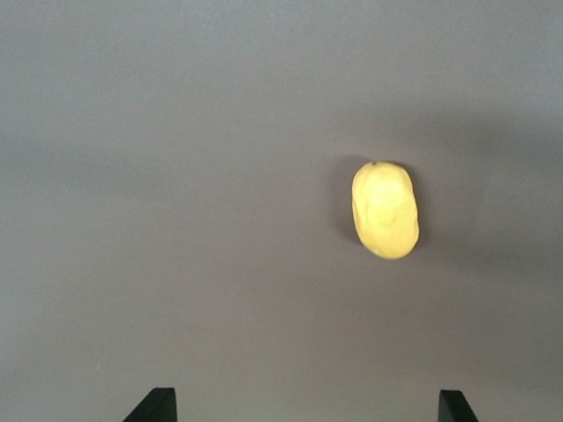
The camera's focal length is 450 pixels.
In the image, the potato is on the right.
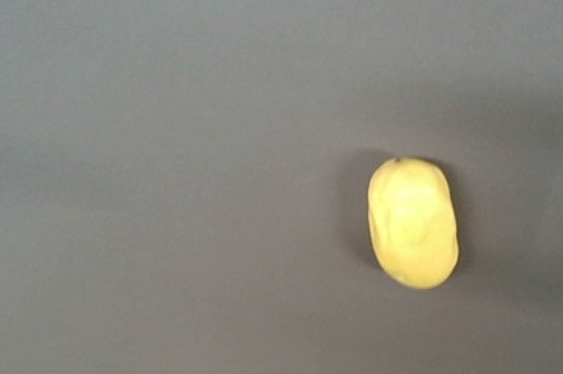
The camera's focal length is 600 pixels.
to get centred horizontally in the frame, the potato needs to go left.
